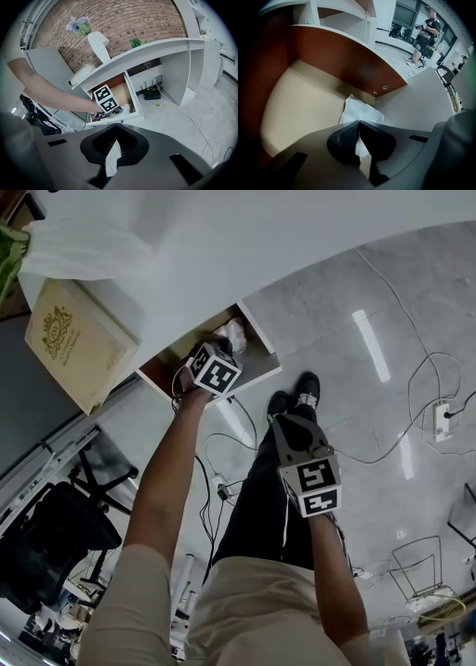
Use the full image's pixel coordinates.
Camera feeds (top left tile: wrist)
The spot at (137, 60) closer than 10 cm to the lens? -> no
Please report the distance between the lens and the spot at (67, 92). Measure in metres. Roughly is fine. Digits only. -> 0.54
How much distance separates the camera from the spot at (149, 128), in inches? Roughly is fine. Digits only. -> 21
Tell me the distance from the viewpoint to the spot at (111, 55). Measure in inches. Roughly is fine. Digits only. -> 27
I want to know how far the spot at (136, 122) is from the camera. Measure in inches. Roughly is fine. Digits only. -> 26
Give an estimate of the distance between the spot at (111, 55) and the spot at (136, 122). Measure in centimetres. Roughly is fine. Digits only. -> 95
